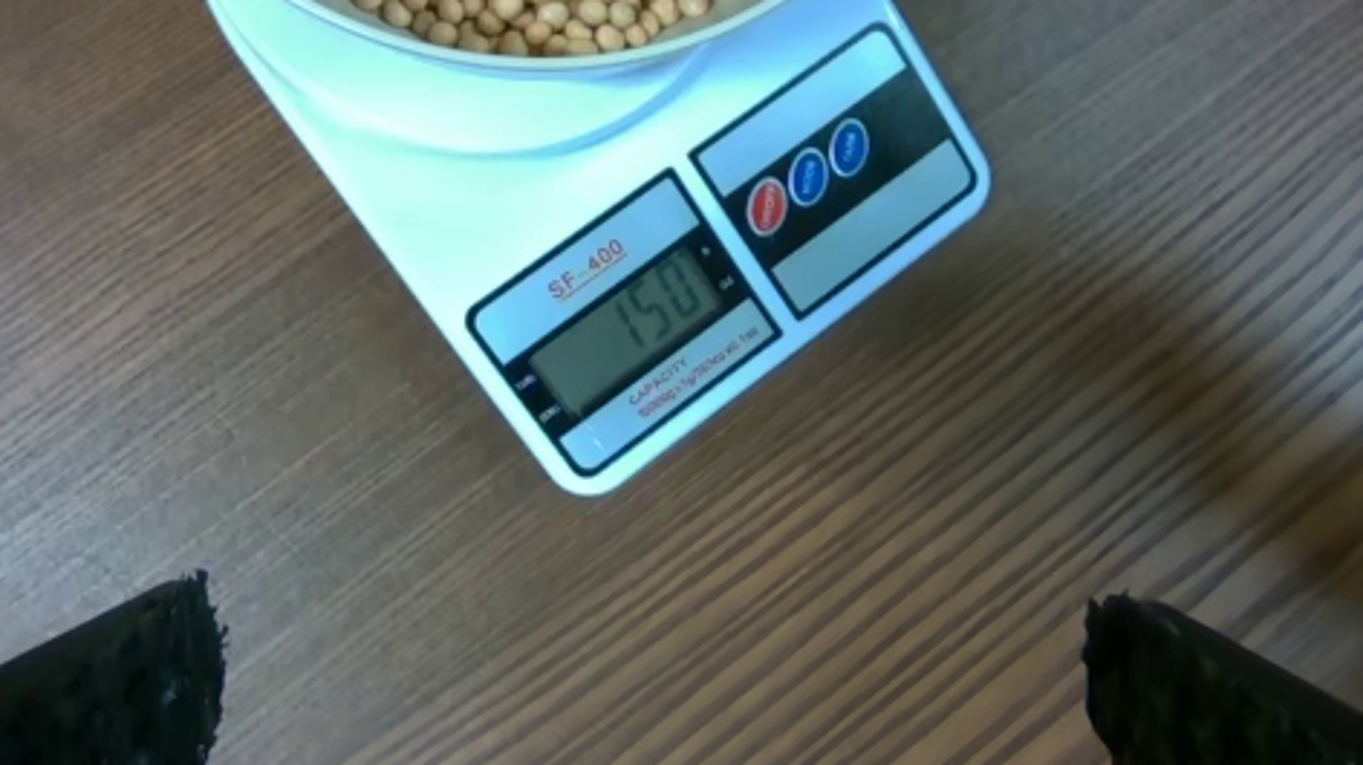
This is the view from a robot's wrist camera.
Find the true width of the display at (665, 304).
(a) 3.2 cm (b) 1.9 cm
b
